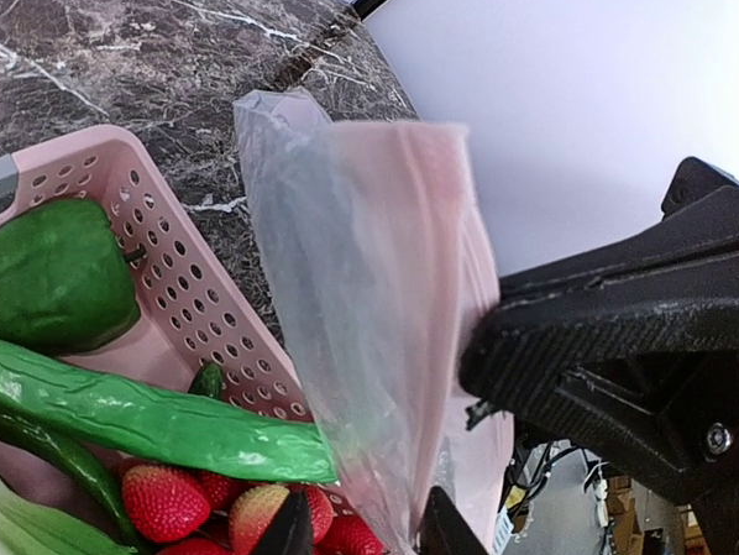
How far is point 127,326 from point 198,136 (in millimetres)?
191

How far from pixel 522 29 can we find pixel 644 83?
8.83 inches

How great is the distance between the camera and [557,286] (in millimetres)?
63

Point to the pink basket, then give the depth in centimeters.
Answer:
(183, 293), 21.2 centimeters

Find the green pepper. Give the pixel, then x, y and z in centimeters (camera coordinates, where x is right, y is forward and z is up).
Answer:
(46, 275), at (-13.9, 14.6, 0.1)

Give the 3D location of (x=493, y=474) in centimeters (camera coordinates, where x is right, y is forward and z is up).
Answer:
(3.1, 9.6, -4.9)

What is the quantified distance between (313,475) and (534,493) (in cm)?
44.5

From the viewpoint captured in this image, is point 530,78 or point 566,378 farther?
point 530,78

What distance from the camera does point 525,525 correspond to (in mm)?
466

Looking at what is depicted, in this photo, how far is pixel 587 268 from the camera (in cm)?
6.4

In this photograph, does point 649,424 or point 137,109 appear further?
point 137,109

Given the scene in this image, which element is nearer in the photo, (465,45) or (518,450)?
(518,450)

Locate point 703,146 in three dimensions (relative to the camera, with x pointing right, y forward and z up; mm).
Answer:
(518, 493, 203)

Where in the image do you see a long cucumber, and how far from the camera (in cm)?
[145, 417], 15.2 cm

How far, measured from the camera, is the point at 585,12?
1.766 feet

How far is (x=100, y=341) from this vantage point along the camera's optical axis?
0.178m

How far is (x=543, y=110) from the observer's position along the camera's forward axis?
24.74 inches

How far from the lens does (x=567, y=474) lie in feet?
2.017

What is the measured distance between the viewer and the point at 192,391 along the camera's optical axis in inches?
8.39

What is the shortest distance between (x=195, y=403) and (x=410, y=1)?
0.806 metres

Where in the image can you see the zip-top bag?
(367,293)
